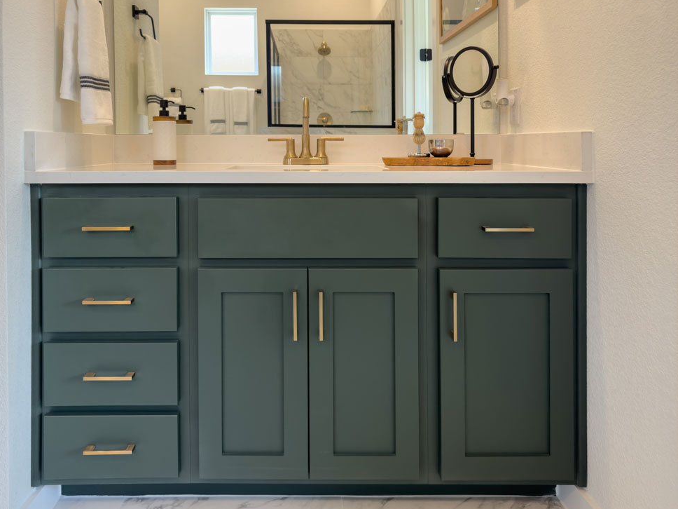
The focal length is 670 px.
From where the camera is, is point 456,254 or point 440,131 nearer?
point 456,254

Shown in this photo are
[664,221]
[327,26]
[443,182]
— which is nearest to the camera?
[664,221]

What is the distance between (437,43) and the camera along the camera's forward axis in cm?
232

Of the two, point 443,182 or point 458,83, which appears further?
point 458,83

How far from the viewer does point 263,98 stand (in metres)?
2.29

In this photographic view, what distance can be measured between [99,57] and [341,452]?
1.29 m

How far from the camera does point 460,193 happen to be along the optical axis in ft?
5.56

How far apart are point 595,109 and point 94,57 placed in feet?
4.43

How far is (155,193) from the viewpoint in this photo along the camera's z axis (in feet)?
5.51

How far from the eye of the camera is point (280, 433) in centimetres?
173

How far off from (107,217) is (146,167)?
56 cm

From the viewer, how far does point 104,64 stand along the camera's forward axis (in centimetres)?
195

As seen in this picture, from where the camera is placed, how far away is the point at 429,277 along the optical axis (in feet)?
5.63

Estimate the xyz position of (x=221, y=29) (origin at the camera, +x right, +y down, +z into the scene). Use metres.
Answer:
(-0.40, -0.76, 2.26)

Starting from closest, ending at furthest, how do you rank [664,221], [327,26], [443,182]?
[664,221] → [443,182] → [327,26]

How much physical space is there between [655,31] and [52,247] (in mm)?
1446

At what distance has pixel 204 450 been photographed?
173 centimetres

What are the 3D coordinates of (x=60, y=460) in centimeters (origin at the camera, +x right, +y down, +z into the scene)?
(-71, 52, 170)

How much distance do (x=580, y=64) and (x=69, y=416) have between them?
61.5 inches

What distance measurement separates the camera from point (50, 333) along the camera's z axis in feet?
5.58

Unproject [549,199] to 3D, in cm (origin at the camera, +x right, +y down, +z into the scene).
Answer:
(53, -14, 168)

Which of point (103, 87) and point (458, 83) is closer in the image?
point (103, 87)

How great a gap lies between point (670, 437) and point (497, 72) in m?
1.42
